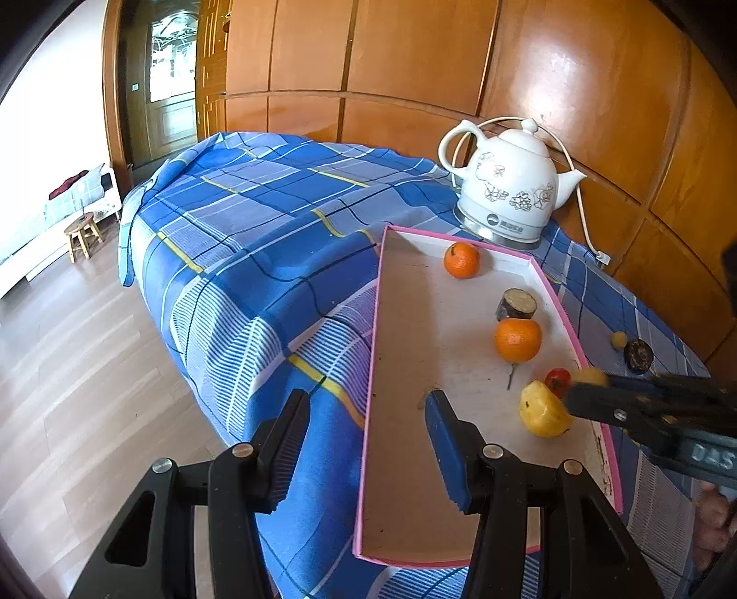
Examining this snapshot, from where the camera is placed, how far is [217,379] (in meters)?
0.197

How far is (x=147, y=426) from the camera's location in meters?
0.586

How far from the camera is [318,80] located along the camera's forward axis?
1.922ft

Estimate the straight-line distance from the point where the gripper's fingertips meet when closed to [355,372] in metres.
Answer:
0.058

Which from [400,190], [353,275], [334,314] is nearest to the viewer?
[334,314]

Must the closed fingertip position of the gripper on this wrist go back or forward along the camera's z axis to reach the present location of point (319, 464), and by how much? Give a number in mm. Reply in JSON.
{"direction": "forward", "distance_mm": 19}

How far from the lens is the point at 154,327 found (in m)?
0.814

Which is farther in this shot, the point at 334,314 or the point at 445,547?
the point at 334,314

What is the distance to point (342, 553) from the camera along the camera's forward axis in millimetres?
121

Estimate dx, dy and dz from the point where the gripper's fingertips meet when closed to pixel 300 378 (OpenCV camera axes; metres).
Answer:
(-0.047, 0.005, 0.063)

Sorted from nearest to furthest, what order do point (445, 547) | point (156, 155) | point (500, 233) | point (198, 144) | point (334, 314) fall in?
1. point (445, 547)
2. point (334, 314)
3. point (500, 233)
4. point (198, 144)
5. point (156, 155)

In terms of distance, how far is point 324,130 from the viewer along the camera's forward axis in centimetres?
69.1

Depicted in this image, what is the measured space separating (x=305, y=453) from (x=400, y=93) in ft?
2.334

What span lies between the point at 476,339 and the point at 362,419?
0.404ft

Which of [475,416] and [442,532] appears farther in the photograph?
[475,416]

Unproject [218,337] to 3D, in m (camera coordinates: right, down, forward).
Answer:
(-0.120, 0.013, 0.206)

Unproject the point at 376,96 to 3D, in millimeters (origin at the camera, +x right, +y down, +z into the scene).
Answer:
(24, -558, 539)

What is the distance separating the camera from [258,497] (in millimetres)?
61

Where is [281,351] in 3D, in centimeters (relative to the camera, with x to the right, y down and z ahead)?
(-6.1, 2.2, 19.7)

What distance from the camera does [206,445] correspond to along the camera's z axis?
0.597 meters

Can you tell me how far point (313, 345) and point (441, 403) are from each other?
12.8 centimetres

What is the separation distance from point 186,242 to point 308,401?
0.302m

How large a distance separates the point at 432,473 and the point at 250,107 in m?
1.234

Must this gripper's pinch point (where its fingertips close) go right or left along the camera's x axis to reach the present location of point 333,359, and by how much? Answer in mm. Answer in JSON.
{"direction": "left", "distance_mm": 23}

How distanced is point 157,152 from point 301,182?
3.940m

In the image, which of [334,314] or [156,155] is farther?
[156,155]

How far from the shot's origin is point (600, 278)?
366 millimetres
